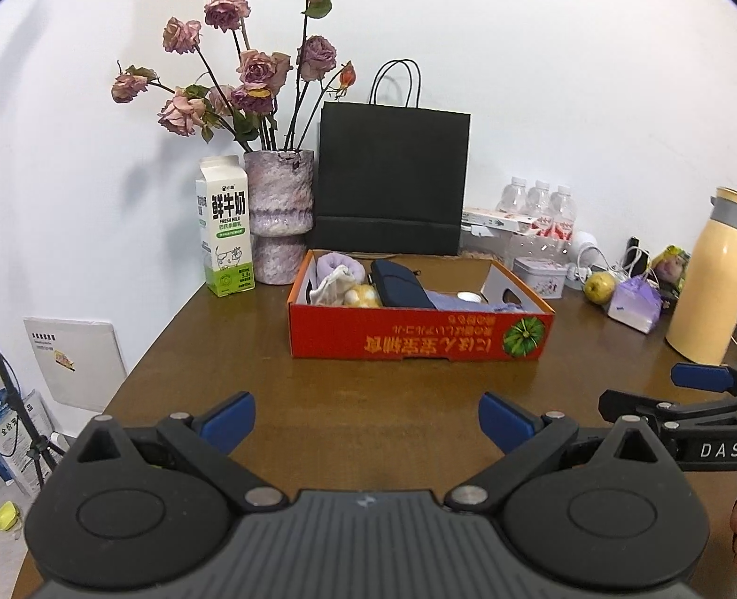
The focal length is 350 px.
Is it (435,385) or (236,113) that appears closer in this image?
(435,385)

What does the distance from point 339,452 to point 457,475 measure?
0.338ft

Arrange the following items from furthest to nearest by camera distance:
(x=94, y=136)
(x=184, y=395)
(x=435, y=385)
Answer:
1. (x=94, y=136)
2. (x=435, y=385)
3. (x=184, y=395)

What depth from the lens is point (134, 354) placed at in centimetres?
79.4

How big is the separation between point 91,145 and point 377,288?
0.759 meters

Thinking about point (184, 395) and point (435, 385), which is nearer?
point (184, 395)

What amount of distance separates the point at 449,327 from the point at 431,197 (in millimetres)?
278

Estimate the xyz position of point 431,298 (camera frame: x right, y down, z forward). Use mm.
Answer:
(93, -2, 512)

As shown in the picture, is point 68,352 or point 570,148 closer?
point 570,148

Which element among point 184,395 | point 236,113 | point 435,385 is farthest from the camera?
point 236,113

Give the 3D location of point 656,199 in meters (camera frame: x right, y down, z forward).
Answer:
(0.809, -0.288, 0.709)

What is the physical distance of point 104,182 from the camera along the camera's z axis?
0.613 meters

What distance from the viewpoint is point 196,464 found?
0.066 m

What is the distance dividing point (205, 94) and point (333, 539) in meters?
0.642

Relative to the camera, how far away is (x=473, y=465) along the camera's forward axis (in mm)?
272

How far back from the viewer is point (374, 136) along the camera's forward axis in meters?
0.545

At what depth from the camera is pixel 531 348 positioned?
42.2 centimetres

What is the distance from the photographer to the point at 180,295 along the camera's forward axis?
29.16 inches

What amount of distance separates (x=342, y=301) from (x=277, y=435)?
0.220m

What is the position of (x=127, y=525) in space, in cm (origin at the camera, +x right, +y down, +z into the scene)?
(-4.2, 3.9, 4.0)

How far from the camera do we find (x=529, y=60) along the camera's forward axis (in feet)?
1.892

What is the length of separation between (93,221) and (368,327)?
74.6 centimetres

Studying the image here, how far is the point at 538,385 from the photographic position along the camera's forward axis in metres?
0.383
